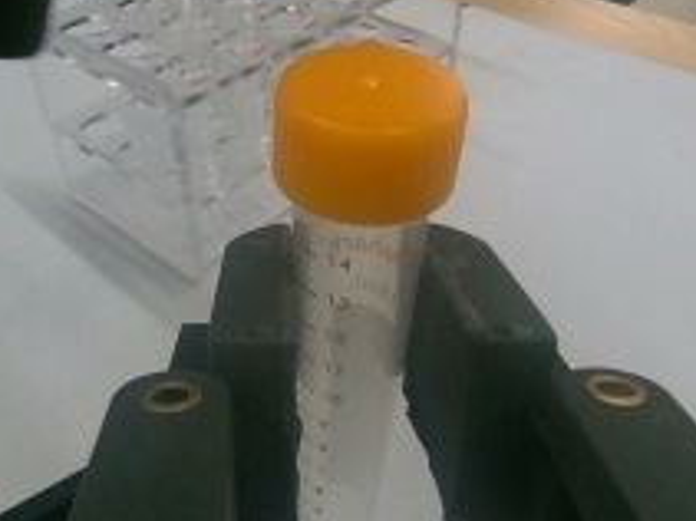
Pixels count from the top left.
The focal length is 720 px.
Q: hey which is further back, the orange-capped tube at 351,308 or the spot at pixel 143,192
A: Measured from the camera, the farther of the orange-capped tube at 351,308 and the spot at pixel 143,192 is the spot at pixel 143,192.
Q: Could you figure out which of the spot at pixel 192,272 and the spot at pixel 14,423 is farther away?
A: Comparing the spot at pixel 14,423 and the spot at pixel 192,272, the more distant object is the spot at pixel 192,272.
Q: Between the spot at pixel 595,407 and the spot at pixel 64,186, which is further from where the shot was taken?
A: Of the spot at pixel 64,186 and the spot at pixel 595,407, the one farther from the camera is the spot at pixel 64,186.
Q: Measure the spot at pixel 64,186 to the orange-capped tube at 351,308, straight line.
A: The Euclidean distance from the spot at pixel 64,186 to the orange-capped tube at 351,308 measures 9.5 inches.
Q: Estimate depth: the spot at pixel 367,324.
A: As far as I can tell, the spot at pixel 367,324 is 3.2 inches from the camera.
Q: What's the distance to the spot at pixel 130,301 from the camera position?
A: Looking through the camera, the spot at pixel 130,301 is about 9.5 inches away.
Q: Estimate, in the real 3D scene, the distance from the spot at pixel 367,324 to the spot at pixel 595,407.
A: Between the spot at pixel 367,324 and the spot at pixel 595,407, the distance is 1.0 inches.
